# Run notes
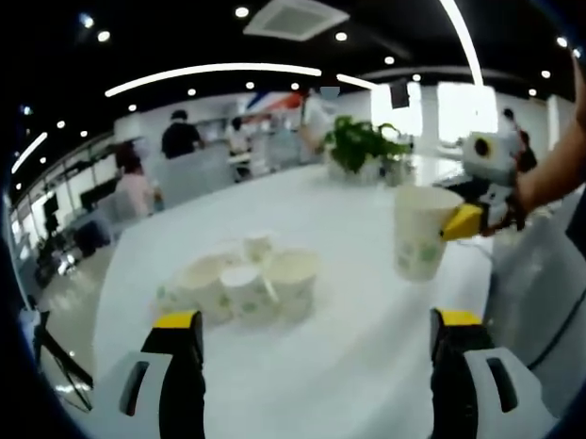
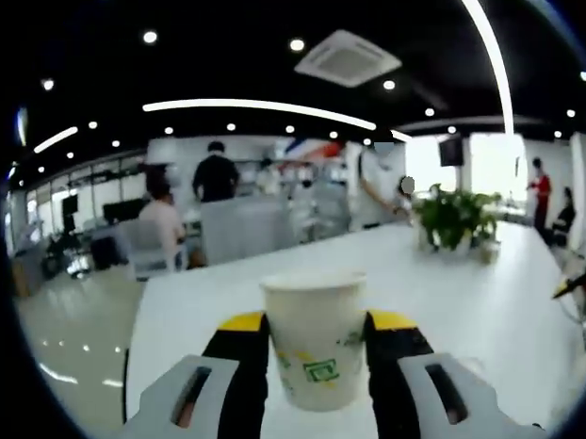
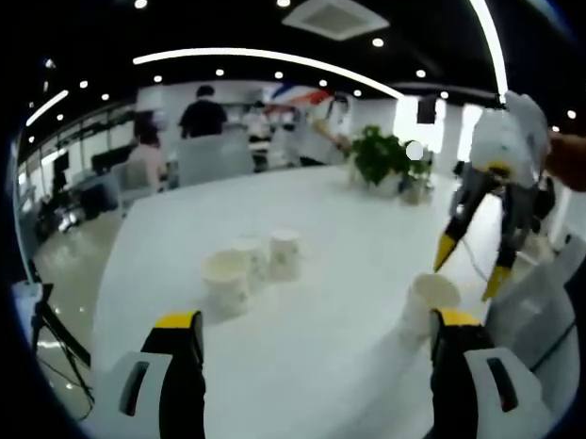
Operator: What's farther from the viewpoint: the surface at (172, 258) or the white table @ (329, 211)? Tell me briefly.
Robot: It would be the white table @ (329, 211).
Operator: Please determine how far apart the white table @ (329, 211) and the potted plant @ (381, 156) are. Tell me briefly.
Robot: They're about 31.8 cm apart.
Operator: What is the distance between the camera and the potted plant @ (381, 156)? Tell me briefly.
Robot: About 70.2 cm from the camera.
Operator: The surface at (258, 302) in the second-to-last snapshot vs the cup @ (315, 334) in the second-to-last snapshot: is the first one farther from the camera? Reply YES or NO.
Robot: YES
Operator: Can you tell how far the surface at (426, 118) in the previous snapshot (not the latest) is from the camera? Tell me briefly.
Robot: 356.0 cm from the camera.
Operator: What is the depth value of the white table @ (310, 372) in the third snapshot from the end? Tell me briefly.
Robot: It's roughly 18.0 cm from the lens.
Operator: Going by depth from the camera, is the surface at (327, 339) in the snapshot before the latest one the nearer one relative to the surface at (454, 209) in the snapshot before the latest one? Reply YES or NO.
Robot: YES
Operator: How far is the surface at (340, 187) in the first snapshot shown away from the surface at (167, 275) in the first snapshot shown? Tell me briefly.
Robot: The distance is about 71.4 cm.
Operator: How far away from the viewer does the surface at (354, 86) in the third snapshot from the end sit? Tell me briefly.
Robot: 510.1 cm from the camera.
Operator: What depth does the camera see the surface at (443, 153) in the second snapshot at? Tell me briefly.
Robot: 170.7 cm.
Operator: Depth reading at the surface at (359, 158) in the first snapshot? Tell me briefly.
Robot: Maybe 76.4 cm.
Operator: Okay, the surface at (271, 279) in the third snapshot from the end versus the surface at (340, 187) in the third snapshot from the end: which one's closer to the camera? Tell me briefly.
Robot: The surface at (271, 279) in the third snapshot from the end.
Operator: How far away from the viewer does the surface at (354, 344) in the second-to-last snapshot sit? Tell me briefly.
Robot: Roughly 8.5 cm from the viewpoint.
